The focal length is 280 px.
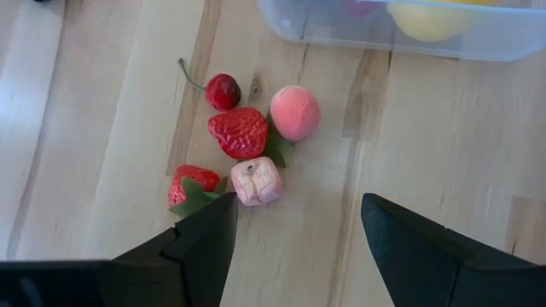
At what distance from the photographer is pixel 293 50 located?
186mm

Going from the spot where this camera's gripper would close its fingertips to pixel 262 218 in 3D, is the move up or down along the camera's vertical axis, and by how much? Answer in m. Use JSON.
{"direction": "down", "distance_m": 0.021}

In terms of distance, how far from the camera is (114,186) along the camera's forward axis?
7.19 inches

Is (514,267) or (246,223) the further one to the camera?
(246,223)

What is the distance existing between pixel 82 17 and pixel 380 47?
0.688 feet

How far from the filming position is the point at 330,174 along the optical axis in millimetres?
177

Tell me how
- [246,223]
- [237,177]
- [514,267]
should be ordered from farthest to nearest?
[246,223] → [237,177] → [514,267]

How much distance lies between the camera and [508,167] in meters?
0.17

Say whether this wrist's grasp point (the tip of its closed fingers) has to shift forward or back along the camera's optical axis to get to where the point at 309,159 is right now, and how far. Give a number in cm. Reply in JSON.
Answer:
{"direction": "forward", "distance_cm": 6.9}

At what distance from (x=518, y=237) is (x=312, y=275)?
0.13 m

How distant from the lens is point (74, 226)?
0.595 feet

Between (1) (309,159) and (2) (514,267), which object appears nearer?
(2) (514,267)

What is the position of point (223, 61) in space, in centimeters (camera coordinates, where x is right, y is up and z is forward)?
(-3.5, 6.4, 18.7)

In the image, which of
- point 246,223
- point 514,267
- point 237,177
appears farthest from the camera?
point 246,223

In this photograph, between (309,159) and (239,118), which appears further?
(309,159)

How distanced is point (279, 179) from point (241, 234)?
0.151ft

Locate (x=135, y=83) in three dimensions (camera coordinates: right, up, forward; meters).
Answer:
(-0.096, 0.050, 0.189)

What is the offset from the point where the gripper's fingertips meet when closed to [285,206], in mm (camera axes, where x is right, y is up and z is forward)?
(-4, -13, 67)

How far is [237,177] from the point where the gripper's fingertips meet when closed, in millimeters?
57

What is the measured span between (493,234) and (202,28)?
232 millimetres

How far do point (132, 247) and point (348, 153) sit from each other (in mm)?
153

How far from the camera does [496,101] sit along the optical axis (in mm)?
177

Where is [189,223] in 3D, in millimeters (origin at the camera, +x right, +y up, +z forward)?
(-24, -18, 76)

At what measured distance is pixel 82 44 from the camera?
0.632ft

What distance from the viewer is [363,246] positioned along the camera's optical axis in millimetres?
173

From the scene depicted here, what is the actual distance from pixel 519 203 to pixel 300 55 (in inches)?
6.61

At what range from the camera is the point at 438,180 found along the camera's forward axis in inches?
6.86
